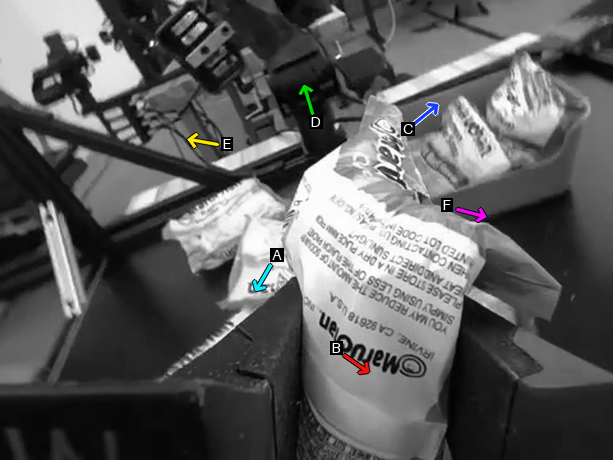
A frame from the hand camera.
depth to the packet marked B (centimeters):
7.7
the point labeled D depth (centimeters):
52.2
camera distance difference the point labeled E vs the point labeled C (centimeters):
113.9
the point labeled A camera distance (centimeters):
35.4
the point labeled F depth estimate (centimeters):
36.4
